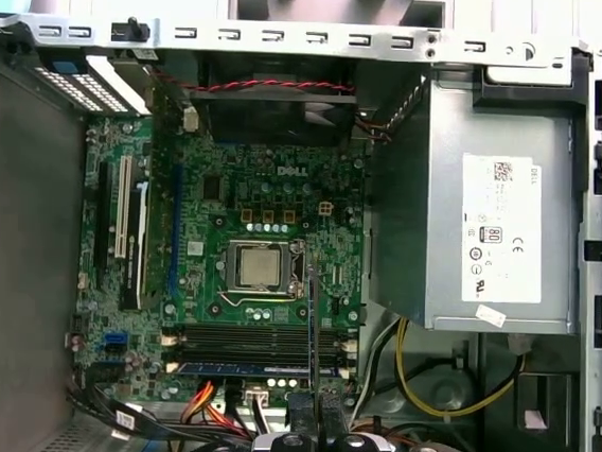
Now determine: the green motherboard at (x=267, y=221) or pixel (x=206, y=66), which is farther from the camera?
In terms of distance to the camera, between the green motherboard at (x=267, y=221) and pixel (x=206, y=66) the larger belongs to the green motherboard at (x=267, y=221).
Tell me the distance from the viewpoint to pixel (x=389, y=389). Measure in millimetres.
The estimated depth of pixel (x=389, y=389) from the camera is 364 mm.
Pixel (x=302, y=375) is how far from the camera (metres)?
In this image, the depth of pixel (x=302, y=375) is roughly 0.339 m.
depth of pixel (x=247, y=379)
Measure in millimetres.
Measured from the camera, pixel (x=247, y=379) is 344 mm away.
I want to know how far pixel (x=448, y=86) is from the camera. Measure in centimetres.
From the lens, pixel (x=448, y=86) is about 23.1 cm away.
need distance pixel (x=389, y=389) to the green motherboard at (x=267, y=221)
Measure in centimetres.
Pixel (x=389, y=389) and the green motherboard at (x=267, y=221) sit about 18.1 cm from each other.
